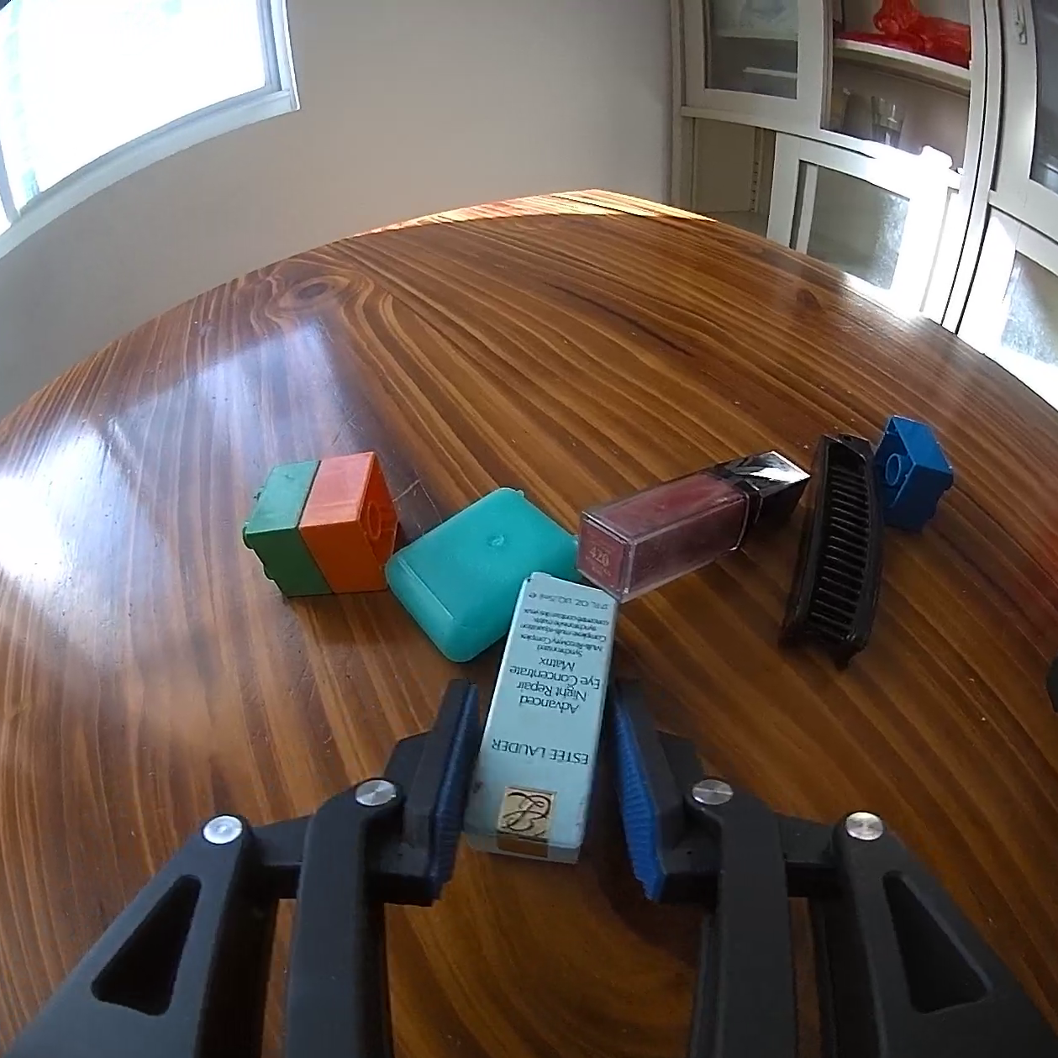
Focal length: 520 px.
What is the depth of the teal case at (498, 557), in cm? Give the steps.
Real size ≈ 4.8 cm
Opposite edges: (415, 622), (550, 517)
Size in pixels = √((550 − 415)² + (622 − 517)²) = 171 px
Depth = focal length × real size ÷ size in pixels = 520 × 4.8 ÷ 171 = 14.6 cm
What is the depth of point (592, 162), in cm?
101.9
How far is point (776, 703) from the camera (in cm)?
12.6
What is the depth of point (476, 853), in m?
0.106
